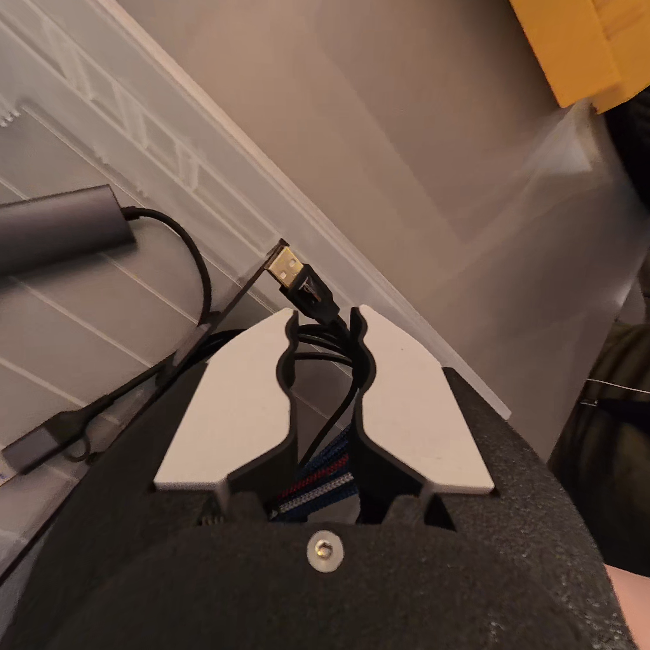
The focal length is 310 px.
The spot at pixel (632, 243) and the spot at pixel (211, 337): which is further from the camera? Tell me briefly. The spot at pixel (632, 243) lies farther out.
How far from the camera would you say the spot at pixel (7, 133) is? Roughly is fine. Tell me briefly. Roughly 0.15 meters from the viewpoint.
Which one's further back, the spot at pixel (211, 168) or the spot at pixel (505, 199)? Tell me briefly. The spot at pixel (505, 199) is the farther one.
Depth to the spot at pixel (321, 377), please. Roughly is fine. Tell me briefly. Roughly 0.22 meters from the viewpoint.
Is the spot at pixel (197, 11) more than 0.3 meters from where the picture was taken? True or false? False
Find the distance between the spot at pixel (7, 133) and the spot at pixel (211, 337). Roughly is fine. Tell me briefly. Somewhere around 0.13 meters.
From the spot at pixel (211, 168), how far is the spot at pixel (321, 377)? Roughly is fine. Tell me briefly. roughly 0.15 meters
